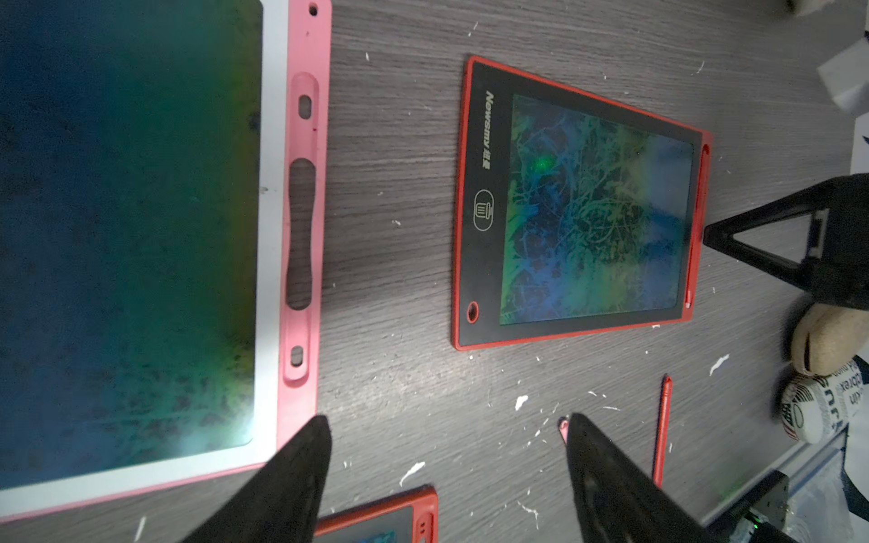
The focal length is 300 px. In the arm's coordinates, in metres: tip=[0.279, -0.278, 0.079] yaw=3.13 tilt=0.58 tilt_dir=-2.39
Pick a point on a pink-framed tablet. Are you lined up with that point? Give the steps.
Pink-framed tablet: at (164, 106)
Going straight down, the gripper lands at: (385, 363)
Offset right in the picture ≈ -0.079 m
Offset up in the picture ≈ 0.101 m
Picture right, in the arm's axes = (cos(yaw), sin(yaw)) = (cos(3.13), sin(3.13)) = (-1.000, 0.012)
Picture up, in the arm's axes = (-sin(yaw), cos(yaw)) = (-0.012, -1.000)
Move = offset right * picture right + offset up * picture up = -0.079 * (-1.000, 0.012) + 0.101 * (-0.012, -1.000) = (0.078, -0.102) m
Target = tip + move = (0.279, -0.278) + (0.078, -0.102) = (0.357, -0.380) m
Distance to move = sqrt(0.078^2 + (-0.102)^2) = 0.128 m
Lined up (within 0.02 m)? 0.128 >= 0.02, so no
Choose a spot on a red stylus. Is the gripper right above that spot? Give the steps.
Red stylus: at (668, 381)
Going straight down, the gripper lands at: (385, 363)
Offset right in the picture ≈ 0.239 m
Offset up in the picture ≈ -0.054 m
Picture right, in the arm's axes = (cos(yaw), sin(yaw)) = (cos(3.13), sin(3.13)) = (-1.000, 0.012)
Picture up, in the arm's axes = (-sin(yaw), cos(yaw)) = (-0.012, -1.000)
Move = offset right * picture right + offset up * picture up = 0.239 * (-1.000, 0.012) + (-0.054) * (-0.012, -1.000) = (-0.238, 0.057) m
Target = tip + move = (0.279, -0.278) + (-0.238, 0.057) = (0.041, -0.221) m
Distance to move = sqrt((-0.238)^2 + 0.057^2) = 0.245 m
Lined up (within 0.02 m)? 0.245 >= 0.02, so no
